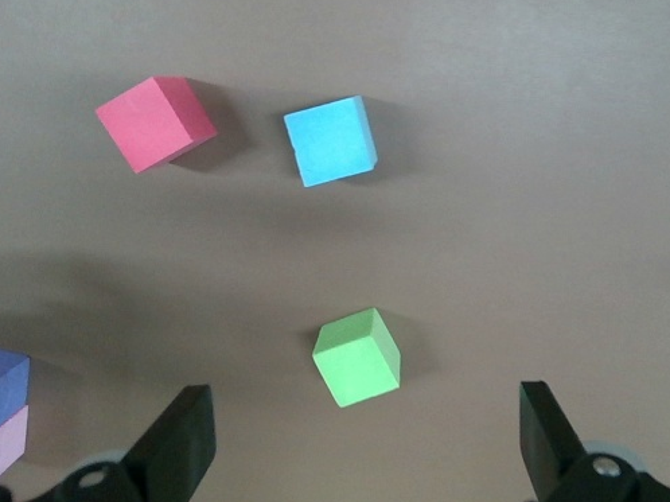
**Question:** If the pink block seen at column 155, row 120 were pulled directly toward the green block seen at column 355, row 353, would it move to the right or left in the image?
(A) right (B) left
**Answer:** (A)

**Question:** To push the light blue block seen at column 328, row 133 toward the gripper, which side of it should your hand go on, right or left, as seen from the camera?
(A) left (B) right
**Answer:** (A)

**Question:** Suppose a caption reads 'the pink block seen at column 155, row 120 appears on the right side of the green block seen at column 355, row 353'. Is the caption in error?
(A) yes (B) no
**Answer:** (A)

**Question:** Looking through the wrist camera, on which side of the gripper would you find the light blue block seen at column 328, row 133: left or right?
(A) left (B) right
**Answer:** (A)

